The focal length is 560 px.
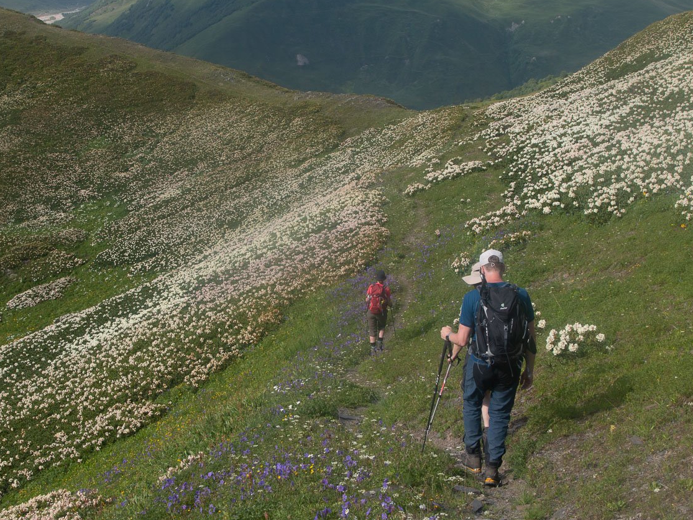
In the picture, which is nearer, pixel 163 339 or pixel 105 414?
pixel 105 414

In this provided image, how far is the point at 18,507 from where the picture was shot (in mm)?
16028

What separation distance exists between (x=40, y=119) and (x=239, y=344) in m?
66.2

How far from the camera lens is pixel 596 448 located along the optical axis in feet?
30.6

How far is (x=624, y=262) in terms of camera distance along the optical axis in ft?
55.1

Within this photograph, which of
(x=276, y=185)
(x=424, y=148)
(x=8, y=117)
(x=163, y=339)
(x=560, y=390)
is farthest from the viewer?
(x=8, y=117)

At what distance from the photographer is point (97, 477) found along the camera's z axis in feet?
57.6

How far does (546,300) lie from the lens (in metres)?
16.7

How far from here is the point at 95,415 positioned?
2322 centimetres

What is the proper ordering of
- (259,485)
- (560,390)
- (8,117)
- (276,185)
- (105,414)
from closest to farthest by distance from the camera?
(259,485) → (560,390) → (105,414) → (276,185) → (8,117)

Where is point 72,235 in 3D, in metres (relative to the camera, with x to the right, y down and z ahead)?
(-25.04, -2.24, 52.84)

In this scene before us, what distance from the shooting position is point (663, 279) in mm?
14570

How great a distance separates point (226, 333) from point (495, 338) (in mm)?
18941

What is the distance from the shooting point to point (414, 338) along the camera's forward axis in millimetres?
18522

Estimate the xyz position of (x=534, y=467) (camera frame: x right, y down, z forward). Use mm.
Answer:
(3281, 3606, 9435)

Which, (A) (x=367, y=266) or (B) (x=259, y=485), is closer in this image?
(B) (x=259, y=485)

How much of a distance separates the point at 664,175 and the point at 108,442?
2298 centimetres

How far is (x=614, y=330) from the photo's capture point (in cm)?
1321

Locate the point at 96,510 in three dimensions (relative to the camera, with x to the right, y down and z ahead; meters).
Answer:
(-5.84, 5.88, 13.40)

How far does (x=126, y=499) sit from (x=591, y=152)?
77.9 ft

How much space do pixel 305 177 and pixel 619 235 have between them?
3773 cm

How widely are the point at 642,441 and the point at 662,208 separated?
12.3 meters

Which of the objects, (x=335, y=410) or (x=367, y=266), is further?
(x=367, y=266)
